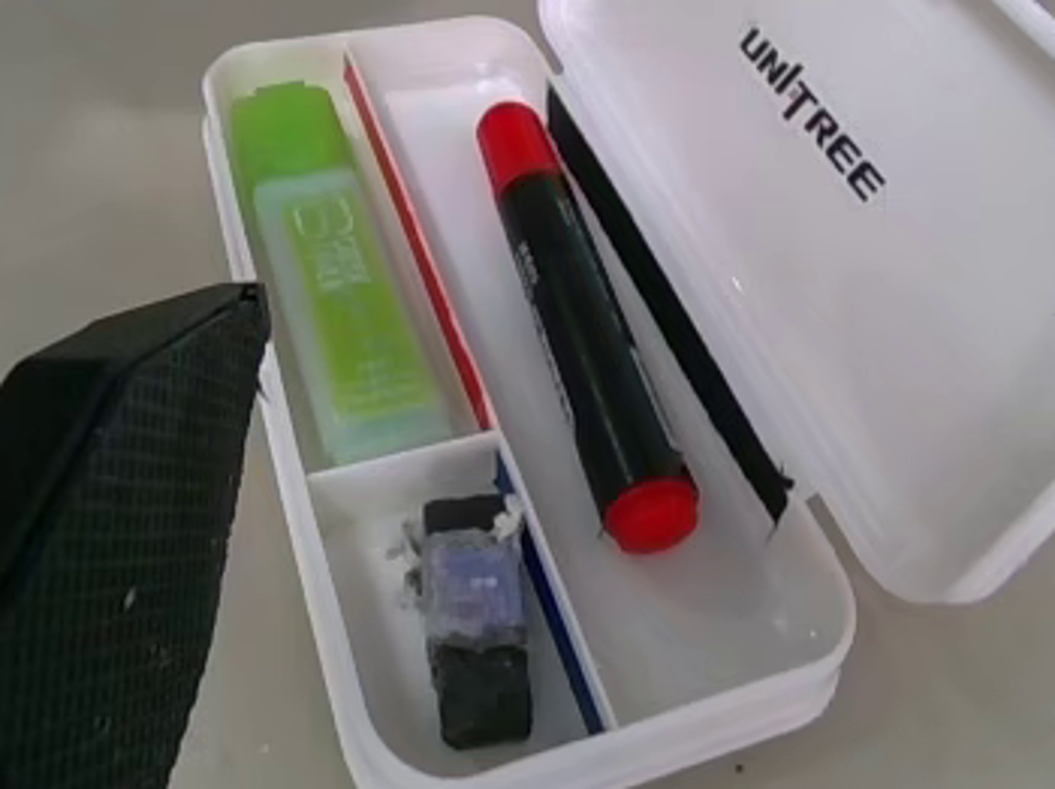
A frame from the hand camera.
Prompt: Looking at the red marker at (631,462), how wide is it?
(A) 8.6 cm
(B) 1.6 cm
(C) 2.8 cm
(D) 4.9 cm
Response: B

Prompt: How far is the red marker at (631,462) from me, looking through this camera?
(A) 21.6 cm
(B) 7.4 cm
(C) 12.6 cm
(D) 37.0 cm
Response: A

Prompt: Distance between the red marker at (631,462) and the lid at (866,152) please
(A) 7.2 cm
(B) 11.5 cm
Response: A

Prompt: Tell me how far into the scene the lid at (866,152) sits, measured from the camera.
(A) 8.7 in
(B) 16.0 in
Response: A

